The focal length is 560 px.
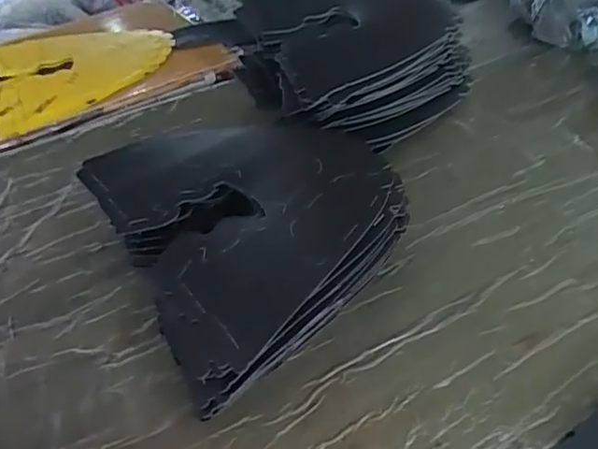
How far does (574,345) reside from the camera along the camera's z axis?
404 mm

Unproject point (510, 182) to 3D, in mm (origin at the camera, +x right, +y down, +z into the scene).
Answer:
(211, -42, 547)

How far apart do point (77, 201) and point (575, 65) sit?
2.077 feet

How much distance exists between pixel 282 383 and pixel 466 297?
0.530 ft

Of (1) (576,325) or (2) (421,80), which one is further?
(2) (421,80)

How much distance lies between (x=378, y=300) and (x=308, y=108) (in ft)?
0.693

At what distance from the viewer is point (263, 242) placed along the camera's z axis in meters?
0.403

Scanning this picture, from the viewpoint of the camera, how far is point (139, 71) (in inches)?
30.70

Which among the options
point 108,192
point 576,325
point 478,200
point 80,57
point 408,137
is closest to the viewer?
point 576,325

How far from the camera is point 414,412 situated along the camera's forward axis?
37.7 cm

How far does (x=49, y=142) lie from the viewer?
0.661 m

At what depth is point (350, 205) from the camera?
1.362 feet

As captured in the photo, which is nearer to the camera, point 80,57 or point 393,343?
point 393,343

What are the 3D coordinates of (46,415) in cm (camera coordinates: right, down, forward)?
(-17.3, 13.1, 39.8)

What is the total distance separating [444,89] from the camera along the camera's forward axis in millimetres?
636

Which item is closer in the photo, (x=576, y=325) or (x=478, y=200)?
(x=576, y=325)

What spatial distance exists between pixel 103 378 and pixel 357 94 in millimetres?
340

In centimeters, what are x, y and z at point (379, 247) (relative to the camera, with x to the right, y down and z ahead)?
(6.2, 1.8, 42.7)

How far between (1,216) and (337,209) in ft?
1.157

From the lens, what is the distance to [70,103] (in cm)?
74.3

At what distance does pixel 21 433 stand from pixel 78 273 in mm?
149

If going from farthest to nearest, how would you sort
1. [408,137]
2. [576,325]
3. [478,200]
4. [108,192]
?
[408,137] > [478,200] > [108,192] > [576,325]

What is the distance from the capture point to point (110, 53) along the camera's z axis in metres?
0.834
